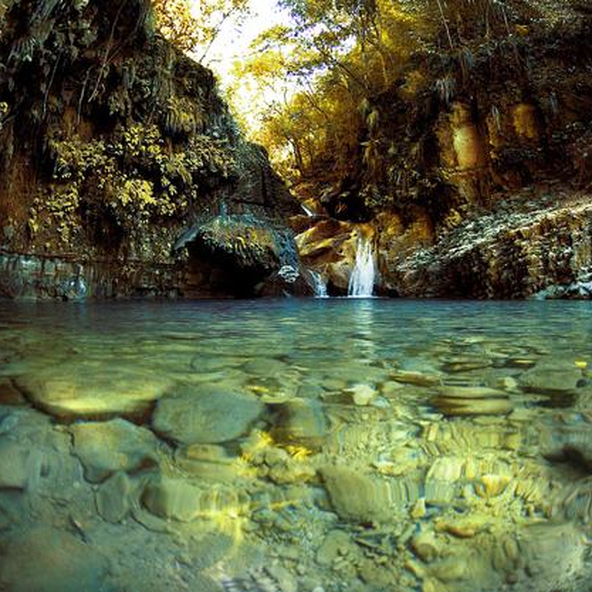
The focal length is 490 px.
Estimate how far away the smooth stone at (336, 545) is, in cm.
94.1
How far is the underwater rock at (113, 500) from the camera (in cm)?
103.2
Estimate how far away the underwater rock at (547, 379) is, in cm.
180.1
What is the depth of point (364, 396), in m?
1.604
